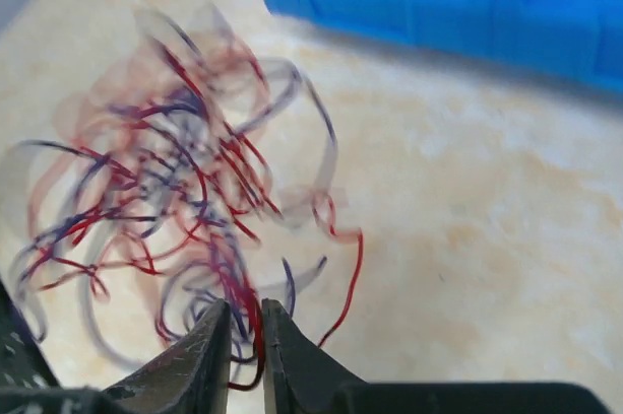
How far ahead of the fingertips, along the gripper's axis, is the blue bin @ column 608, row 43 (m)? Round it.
0.09 m

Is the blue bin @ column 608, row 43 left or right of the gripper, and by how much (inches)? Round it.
right: 6 in

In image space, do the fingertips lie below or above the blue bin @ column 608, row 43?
below

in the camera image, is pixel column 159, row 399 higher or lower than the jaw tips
lower

